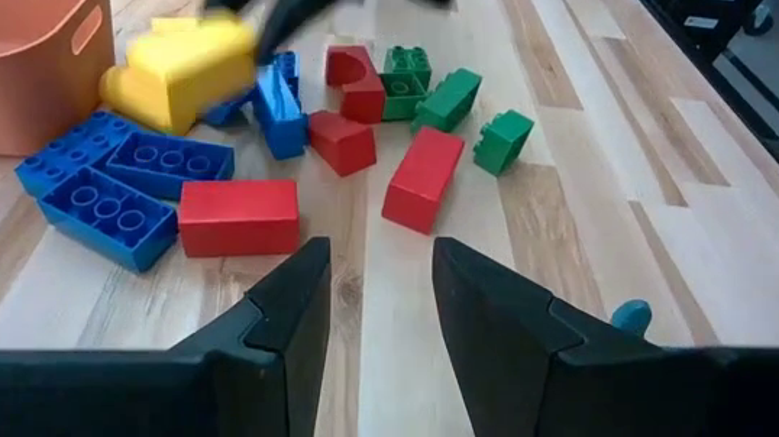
**Question:** After rotating the image 180 degrees, does the blue brick seen at <78, 149> appear to the left of the red block seen at <423, 175>?
**Answer:** No.

**Question:** If you cut the photo in half but wanted to keep the blue block seen at <120, 222>, which half would you keep, right or left?
**Answer:** Left.

**Question:** From the viewpoint of someone looking back toward the camera, is the blue block seen at <120, 222> on their right or left?
**Answer:** Right.

**Question:** To wedge a folded napkin into the gap between the red block seen at <423, 175> and the blue brick seen at <78, 149>, which side of the red block seen at <423, 175> should it go against, from the camera's view: left or right?
**Answer:** Left.

